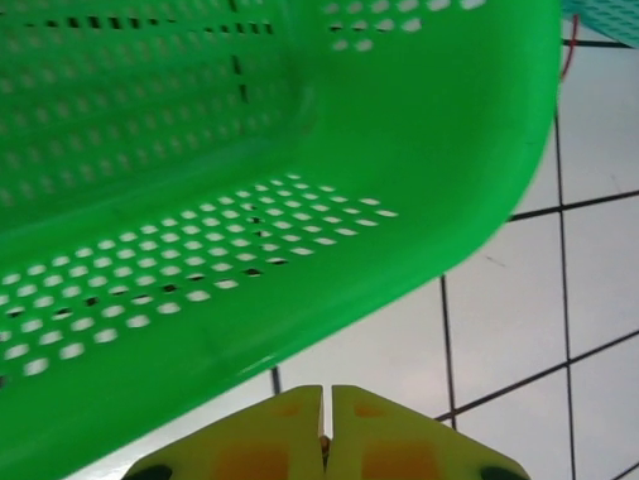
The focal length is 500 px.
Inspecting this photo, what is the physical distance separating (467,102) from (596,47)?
218mm

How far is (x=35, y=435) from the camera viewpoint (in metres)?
0.09

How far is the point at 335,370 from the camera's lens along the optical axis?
0.23 metres

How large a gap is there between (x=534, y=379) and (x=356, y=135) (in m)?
0.20

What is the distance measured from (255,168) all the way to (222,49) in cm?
4.8

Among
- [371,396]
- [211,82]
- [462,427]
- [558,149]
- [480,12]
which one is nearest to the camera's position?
[371,396]

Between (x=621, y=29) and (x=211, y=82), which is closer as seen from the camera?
(x=211, y=82)

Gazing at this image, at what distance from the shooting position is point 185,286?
0.403 feet

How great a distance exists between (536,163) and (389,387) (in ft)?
0.47

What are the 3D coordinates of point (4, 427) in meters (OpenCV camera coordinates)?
(-0.057, 0.034, 0.090)

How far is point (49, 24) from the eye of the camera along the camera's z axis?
0.17 metres

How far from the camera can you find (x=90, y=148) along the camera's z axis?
175 mm

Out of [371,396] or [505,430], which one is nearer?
[371,396]

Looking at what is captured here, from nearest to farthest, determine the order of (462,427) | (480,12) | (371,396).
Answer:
(371,396)
(480,12)
(462,427)

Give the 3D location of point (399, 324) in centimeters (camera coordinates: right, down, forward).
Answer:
(4.0, 4.2, 25.2)

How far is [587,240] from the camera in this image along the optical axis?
0.32 metres

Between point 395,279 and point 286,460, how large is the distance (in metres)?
0.07

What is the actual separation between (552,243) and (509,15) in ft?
0.63

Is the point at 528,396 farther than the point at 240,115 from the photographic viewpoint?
Yes

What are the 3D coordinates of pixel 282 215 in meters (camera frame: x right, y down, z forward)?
(-0.012, -0.008, 0.158)

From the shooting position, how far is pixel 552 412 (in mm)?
317

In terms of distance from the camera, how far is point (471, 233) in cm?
13.9

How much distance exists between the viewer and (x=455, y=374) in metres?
0.27
